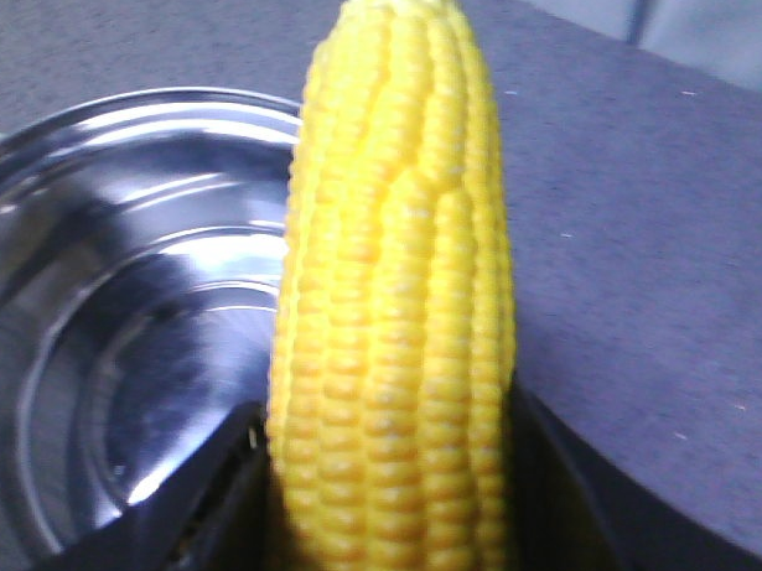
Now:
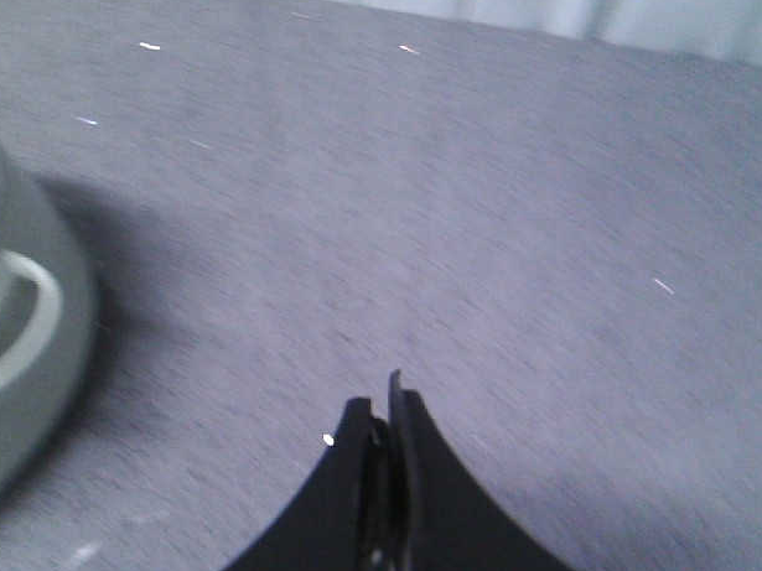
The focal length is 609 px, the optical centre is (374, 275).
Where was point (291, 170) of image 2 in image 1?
[689, 306]
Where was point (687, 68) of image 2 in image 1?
out of view
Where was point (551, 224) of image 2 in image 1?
out of view
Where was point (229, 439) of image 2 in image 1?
out of view
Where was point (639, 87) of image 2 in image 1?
out of view
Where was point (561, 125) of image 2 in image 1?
out of view
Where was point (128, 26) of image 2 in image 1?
[513, 61]
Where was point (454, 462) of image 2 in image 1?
on the gripper
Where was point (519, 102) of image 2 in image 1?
out of view
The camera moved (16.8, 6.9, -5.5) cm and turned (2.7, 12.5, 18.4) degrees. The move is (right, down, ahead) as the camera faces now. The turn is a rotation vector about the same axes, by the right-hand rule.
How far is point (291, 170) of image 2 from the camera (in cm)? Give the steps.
Same point in image 1: (689, 306)
Lens distortion: small
Without the rotation = (689, 306) rotated by (-2.7, -12.5, -18.4) degrees = (536, 258)
Shift in x = 536 - 291 = 245 px
Pixels from centre = 536 - 374 = 162 px
Depth = (focal length * move right - pixels from centre * move ahead) / shift = (609 * 16.8 - 162 * (-5.5)) / 245 = (10231.2 - (-891)) / 245 = 11122.2 / 245 = 45.4 cm
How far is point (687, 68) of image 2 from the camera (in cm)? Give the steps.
Same point in image 1: out of view, so can't triangulate
Depth by eye ≈ 52.7 cm
